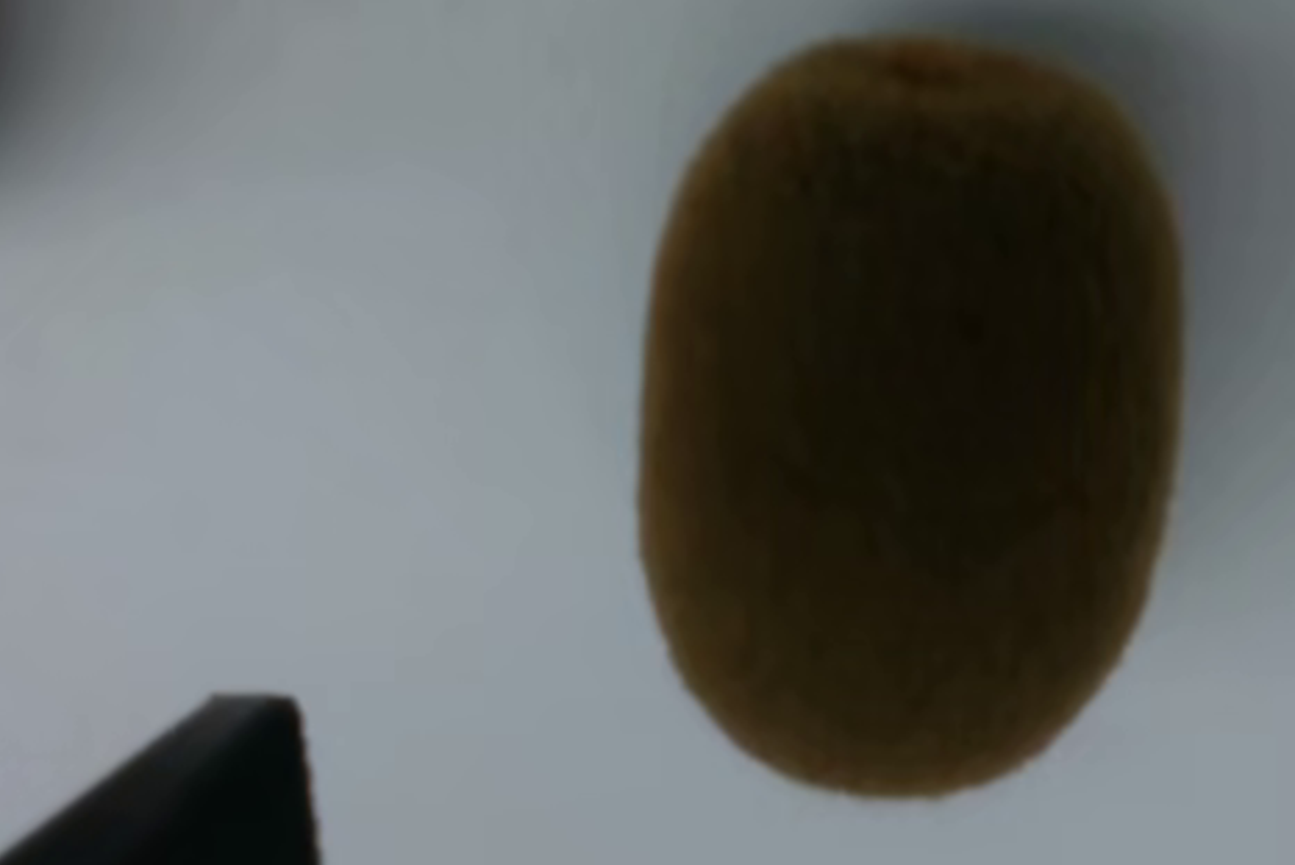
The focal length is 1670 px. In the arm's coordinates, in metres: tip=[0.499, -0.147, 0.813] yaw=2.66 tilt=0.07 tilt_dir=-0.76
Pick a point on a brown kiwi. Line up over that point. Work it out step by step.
Brown kiwi: at (910, 401)
Going straight down, the gripper lands at: (916, 532)
Error right in the picture ≈ -0.001 m
Error up in the picture ≈ 0.013 m
Picture right, in the arm's axes = (cos(yaw), sin(yaw)) = (cos(2.66), sin(2.66)) = (-0.886, 0.463)
Picture up, in the arm's axes = (-sin(yaw), cos(yaw)) = (-0.463, -0.886)
Move = error right * picture right + error up * picture up = -0.001 * (-0.886, 0.463) + 0.013 * (-0.463, -0.886) = (-0.005, -0.012) m
New position = tip + move = (0.499, -0.147) + (-0.005, -0.012) = (0.494, -0.159) m
Distance to move = sqrt((-0.005)^2 + (-0.012)^2) = 0.013 m
Lined up already (within 0.02 m)? 0.013 < 0.02, so yes
